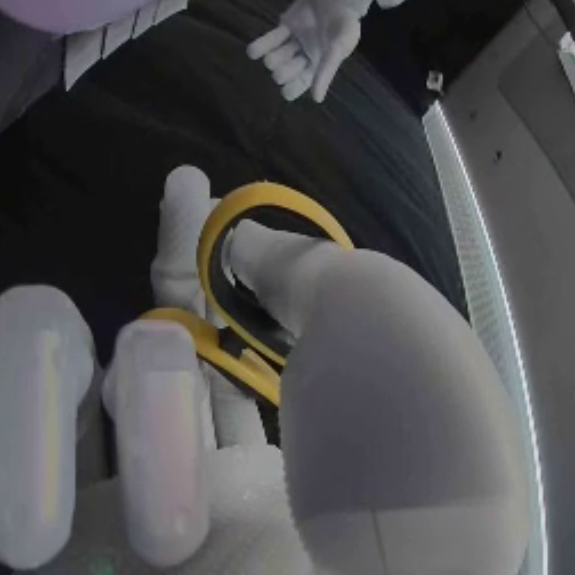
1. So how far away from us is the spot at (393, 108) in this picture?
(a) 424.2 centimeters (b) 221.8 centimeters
b
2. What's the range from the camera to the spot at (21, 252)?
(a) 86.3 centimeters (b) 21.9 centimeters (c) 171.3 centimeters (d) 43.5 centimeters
d
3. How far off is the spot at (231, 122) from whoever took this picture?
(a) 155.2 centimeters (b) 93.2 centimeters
b
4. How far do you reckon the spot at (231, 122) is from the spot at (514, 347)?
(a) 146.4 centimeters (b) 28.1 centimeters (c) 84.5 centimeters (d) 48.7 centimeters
a
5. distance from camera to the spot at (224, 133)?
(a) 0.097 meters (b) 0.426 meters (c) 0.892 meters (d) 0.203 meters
c
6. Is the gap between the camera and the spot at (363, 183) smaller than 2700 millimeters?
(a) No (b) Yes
b
